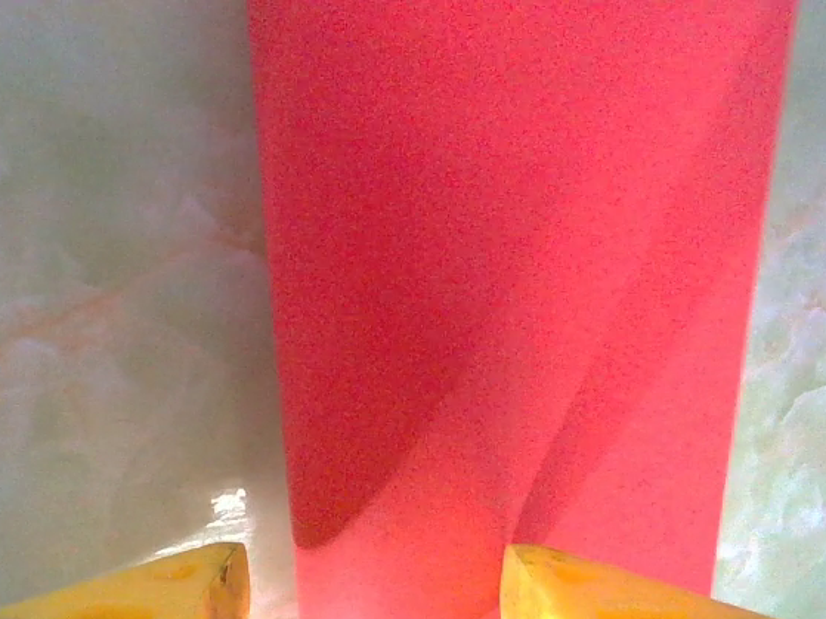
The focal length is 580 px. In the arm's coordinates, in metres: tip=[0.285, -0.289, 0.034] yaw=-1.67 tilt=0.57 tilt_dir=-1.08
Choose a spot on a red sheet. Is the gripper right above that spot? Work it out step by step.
Red sheet: pixel (513, 191)
Spot straight below the gripper: (374, 535)
Error right in the image ~ 0.019 m
Error up in the image ~ 0.055 m
Image right, in the arm's axes = (cos(yaw), sin(yaw)) = (cos(-1.67), sin(-1.67)) = (-0.099, -0.995)
Image up, in the arm's axes = (-sin(yaw), cos(yaw)) = (0.995, -0.099)
Move = error right * image right + error up * image up = 0.019 * (-0.099, -0.995) + 0.055 * (0.995, -0.099) = (0.053, -0.024) m
New position = tip + move = (0.285, -0.289) + (0.053, -0.024) = (0.338, -0.313) m
Distance to move = sqrt(0.053**2 + (-0.024)**2) = 0.058 m
Lined up (within 0.02 m)? 0.058 >= 0.02, so no
